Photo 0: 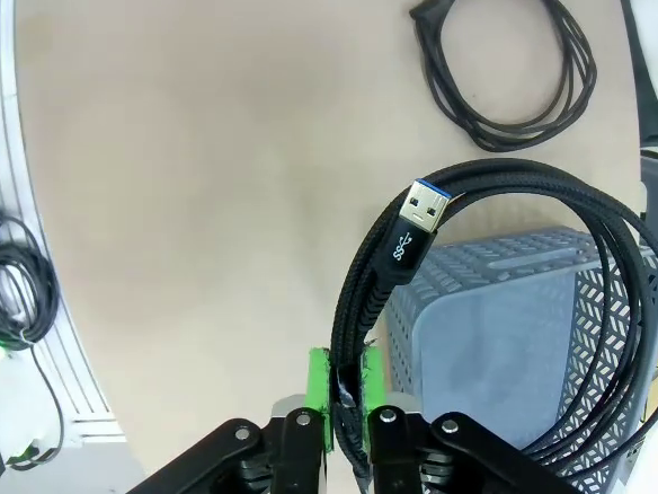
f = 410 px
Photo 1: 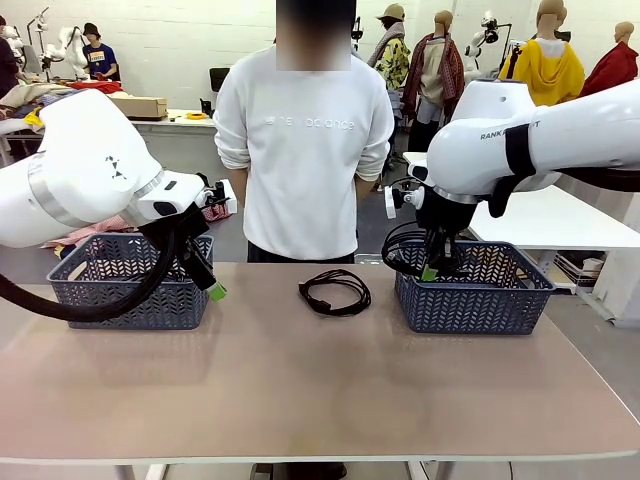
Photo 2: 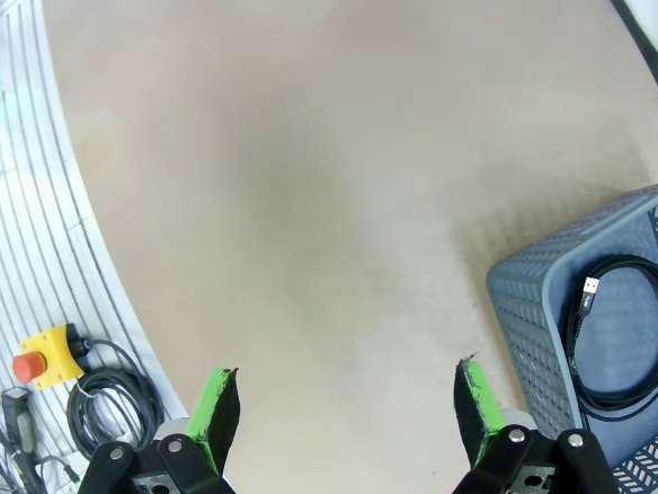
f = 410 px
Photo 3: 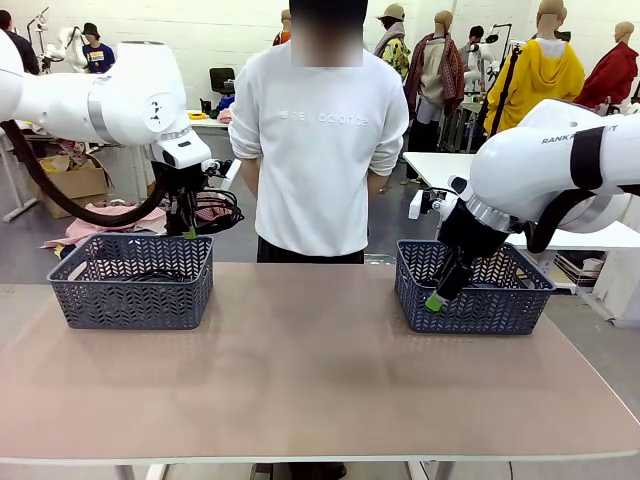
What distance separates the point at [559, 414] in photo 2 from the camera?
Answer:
Roughly 23.8 cm from the viewpoint.
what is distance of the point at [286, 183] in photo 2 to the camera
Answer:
The camera is 33.7 cm from the point at [286, 183] in photo 2.
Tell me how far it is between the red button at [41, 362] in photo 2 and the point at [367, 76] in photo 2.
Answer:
Estimated: 51.3 cm.
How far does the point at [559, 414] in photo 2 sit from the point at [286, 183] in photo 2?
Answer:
They're about 27.8 cm apart.
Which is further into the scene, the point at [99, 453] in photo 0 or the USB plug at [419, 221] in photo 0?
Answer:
It's the point at [99, 453] in photo 0.
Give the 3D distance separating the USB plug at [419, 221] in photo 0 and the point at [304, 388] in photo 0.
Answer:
Best guess: 29.2 cm.
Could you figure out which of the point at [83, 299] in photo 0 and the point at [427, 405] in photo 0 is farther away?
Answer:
That would be the point at [427, 405] in photo 0.
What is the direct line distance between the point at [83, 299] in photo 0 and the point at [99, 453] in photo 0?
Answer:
About 38.9 cm apart.
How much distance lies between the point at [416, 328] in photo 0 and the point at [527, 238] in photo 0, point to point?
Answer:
Roughly 16.0 cm in a straight line.
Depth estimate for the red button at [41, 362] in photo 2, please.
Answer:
Roughly 42.4 cm from the viewpoint.
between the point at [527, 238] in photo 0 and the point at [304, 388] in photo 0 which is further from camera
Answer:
The point at [304, 388] in photo 0 is the farther one.
